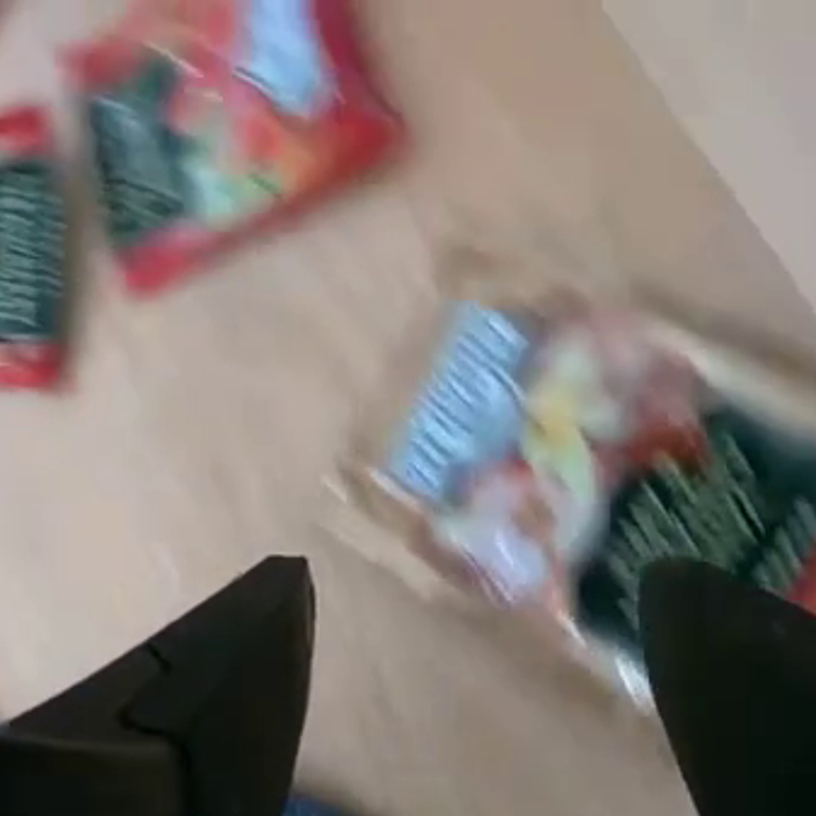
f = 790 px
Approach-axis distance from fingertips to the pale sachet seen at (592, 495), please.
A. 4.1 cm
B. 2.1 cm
B. 2.1 cm
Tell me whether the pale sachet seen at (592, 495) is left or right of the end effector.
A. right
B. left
A. right
